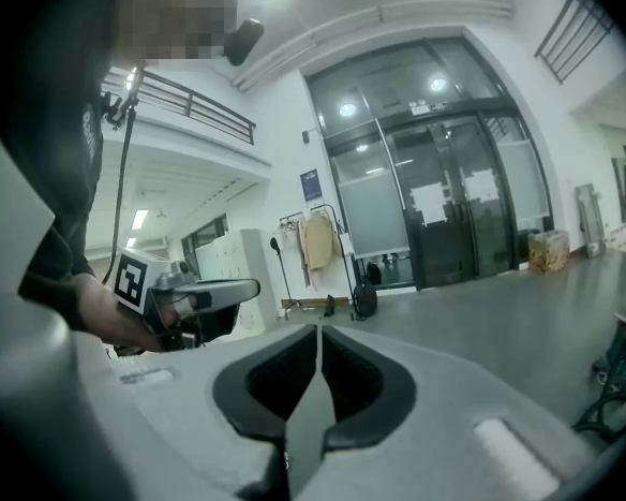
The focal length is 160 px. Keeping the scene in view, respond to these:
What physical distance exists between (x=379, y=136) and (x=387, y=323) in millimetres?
2637

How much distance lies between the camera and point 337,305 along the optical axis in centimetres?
245.9

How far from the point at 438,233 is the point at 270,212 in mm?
2749

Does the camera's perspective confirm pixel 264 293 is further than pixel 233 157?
Yes

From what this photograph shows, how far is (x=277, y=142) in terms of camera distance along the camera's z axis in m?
2.55

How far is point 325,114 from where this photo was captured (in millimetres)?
2362

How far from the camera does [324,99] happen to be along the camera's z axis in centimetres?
231.7

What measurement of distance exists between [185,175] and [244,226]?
1474 mm

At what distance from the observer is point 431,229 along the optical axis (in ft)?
6.43

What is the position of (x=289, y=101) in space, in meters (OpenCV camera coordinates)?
(-0.455, -2.731, 2.301)

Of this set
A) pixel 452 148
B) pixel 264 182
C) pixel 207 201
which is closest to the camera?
pixel 452 148

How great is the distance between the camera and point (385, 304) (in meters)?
2.11

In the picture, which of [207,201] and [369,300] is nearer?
[369,300]

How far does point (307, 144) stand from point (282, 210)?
46.55 inches

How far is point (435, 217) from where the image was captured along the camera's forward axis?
190.7cm

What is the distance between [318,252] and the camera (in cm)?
211.5

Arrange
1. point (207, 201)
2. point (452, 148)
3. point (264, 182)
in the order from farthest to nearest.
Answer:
point (207, 201), point (264, 182), point (452, 148)

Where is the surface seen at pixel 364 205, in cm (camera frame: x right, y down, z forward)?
(81.5, -70.7, 240.0)

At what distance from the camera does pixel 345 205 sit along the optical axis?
253.6cm

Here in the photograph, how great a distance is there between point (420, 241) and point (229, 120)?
3.72 m

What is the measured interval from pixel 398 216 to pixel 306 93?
266.6cm

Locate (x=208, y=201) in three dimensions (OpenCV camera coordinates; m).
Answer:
(-2.654, -1.222, 3.605)

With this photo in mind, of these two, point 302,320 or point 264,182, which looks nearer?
point 302,320
